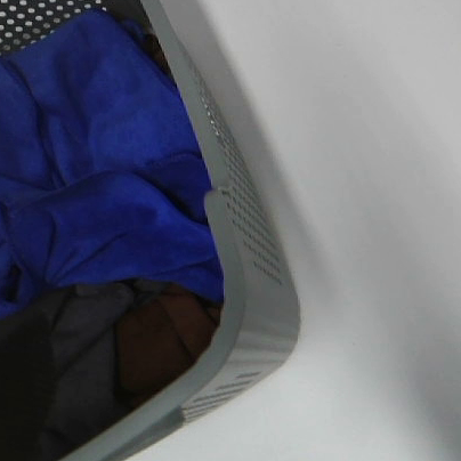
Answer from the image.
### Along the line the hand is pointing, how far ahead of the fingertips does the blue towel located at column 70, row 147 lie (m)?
Approximately 0.331 metres.

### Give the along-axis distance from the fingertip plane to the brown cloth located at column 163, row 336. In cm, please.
Approximately 23.8 centimetres.

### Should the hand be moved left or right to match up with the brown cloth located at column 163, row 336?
Left.

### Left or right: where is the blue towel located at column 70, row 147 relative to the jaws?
Left.

